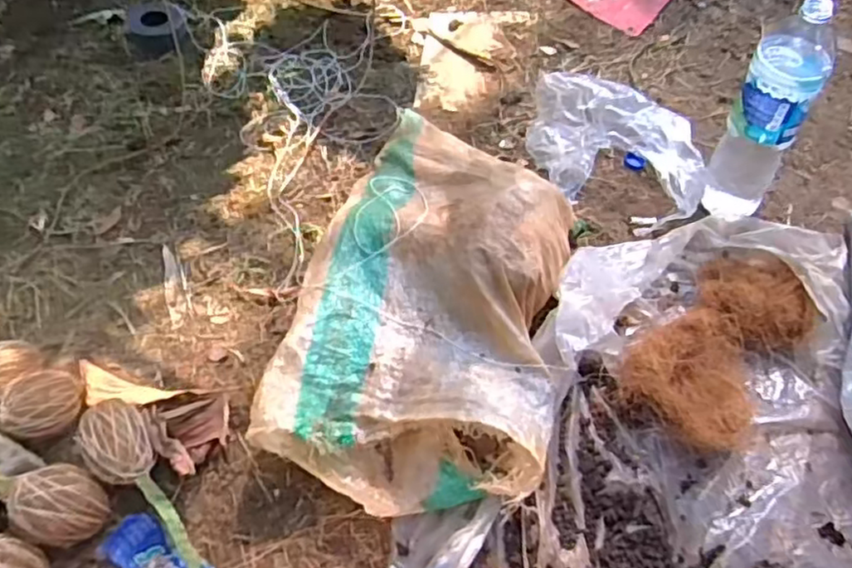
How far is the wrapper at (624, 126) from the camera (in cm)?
90.3
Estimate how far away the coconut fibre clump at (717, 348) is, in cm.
74.4
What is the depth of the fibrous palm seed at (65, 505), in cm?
59.9
